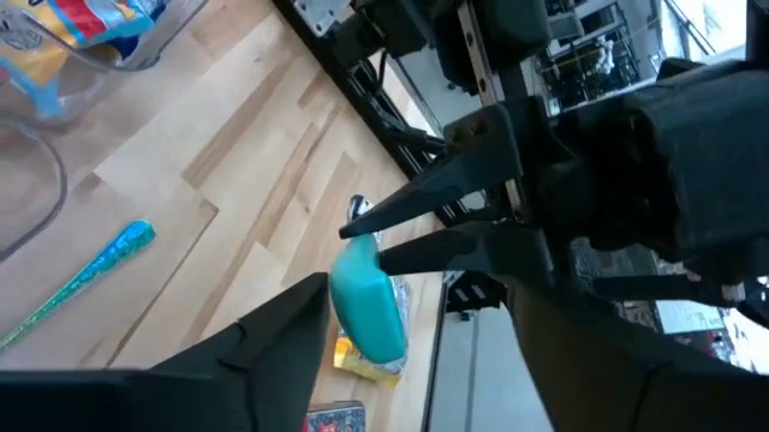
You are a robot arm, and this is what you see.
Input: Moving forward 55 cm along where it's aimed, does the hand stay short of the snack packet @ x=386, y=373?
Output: no
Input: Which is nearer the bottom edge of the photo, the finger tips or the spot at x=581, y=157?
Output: the finger tips
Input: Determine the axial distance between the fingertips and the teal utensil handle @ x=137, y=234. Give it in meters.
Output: ~0.161 m
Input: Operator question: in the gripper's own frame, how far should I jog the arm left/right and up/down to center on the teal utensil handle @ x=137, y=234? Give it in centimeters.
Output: left 19.1 cm / down 5.0 cm
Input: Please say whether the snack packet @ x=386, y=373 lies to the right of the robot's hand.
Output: no
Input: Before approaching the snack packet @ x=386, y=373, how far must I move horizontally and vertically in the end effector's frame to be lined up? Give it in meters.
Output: left 0.013 m / down 0.254 m
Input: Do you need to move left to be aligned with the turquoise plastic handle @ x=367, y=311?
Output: yes
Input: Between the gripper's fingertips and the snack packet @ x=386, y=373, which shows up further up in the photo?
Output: the gripper's fingertips
